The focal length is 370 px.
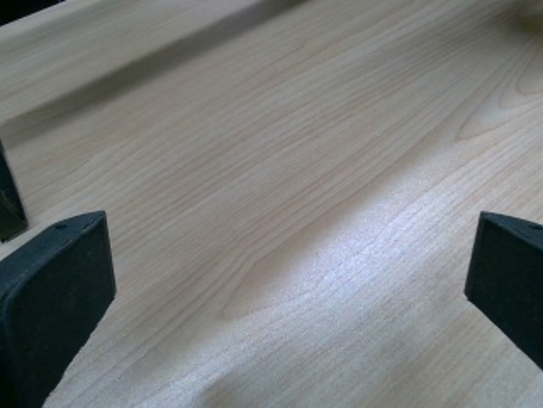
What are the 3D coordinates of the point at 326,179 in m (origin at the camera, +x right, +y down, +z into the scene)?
(0.024, -0.011, 0.164)

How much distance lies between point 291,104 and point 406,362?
14.3 centimetres

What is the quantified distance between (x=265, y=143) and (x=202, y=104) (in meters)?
0.06

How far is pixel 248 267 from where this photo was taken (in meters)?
0.14

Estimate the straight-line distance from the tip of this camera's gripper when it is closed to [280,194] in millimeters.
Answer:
49

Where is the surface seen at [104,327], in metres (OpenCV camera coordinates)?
(-0.061, 0.045, 0.130)

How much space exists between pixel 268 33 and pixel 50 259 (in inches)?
9.78

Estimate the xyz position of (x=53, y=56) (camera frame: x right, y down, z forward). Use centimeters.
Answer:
(-19.0, -12.8, 30.9)

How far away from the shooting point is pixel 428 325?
0.12 m

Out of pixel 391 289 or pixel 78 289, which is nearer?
pixel 78 289

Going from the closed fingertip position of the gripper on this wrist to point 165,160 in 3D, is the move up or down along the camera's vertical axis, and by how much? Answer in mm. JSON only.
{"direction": "up", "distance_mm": 30}

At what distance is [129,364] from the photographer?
120 millimetres

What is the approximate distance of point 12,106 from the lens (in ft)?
0.85

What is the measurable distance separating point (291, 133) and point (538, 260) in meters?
0.14

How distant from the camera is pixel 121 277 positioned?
0.474 feet

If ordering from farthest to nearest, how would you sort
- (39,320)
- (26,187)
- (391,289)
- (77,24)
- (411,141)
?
(77,24) > (26,187) > (411,141) > (391,289) > (39,320)

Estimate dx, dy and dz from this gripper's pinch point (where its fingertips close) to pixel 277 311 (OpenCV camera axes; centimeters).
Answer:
(-0.1, 2.9, 1.2)

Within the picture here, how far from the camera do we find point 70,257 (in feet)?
0.24

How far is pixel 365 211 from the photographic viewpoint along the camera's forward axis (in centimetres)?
14.9

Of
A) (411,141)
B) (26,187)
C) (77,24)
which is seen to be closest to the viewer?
(411,141)

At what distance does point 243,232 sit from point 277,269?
2.4 centimetres

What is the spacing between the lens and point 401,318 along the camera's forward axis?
0.12 m

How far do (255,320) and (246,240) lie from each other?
3.4cm

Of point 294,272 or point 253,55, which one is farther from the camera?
point 253,55

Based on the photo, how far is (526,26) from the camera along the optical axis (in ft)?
0.73

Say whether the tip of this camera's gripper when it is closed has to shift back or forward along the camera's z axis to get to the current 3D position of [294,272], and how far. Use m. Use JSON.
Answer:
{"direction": "forward", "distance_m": 0.021}

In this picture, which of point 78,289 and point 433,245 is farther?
point 433,245
